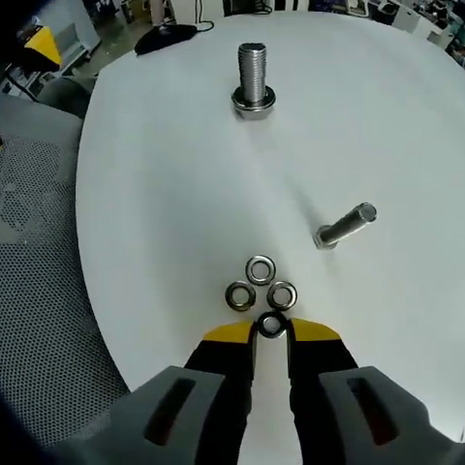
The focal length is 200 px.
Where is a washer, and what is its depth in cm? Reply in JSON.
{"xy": [261, 259], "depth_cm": 13.4}
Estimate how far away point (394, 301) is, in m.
0.129
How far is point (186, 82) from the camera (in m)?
0.175
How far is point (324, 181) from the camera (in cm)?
14.8
